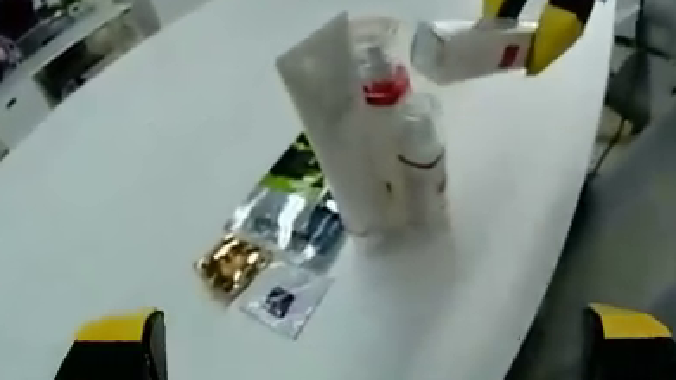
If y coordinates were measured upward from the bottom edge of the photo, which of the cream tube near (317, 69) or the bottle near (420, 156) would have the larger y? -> the cream tube
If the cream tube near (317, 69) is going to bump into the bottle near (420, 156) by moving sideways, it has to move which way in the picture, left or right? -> right
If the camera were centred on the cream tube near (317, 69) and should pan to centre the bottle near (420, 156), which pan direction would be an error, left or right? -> left
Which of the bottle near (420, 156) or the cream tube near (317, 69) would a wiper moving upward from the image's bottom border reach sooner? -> the bottle
